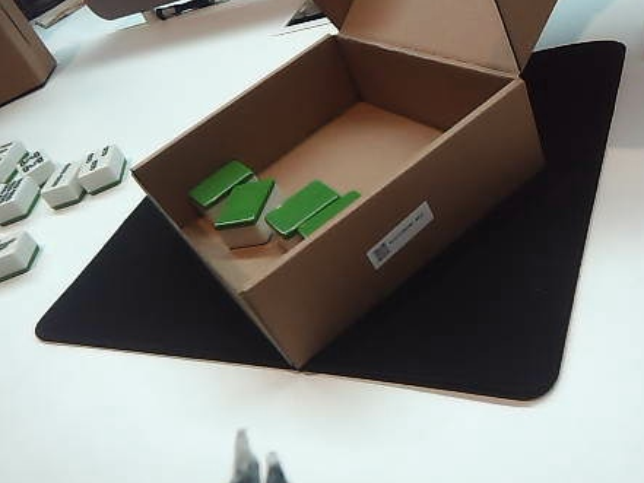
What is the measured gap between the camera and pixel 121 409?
0.38 meters

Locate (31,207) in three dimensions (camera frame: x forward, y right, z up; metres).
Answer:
(0.650, -0.284, 0.033)

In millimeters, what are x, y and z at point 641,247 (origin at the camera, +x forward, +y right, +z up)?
(315, 151, -3)

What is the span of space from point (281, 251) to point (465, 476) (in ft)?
0.65

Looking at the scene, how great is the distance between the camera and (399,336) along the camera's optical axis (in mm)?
334

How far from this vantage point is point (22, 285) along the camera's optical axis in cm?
54.1

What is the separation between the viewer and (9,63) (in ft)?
3.11

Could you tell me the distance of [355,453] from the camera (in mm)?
298

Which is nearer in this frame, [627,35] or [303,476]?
[303,476]

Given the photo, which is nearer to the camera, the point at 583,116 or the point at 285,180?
the point at 583,116

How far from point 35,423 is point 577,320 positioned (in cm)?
31.4

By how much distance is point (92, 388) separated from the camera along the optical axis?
1.335 feet

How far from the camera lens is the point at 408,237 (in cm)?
34.4

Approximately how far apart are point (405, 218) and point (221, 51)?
504 mm

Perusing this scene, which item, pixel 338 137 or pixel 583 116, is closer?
pixel 583 116

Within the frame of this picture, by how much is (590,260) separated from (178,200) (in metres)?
0.29

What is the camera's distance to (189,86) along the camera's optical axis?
2.374 feet
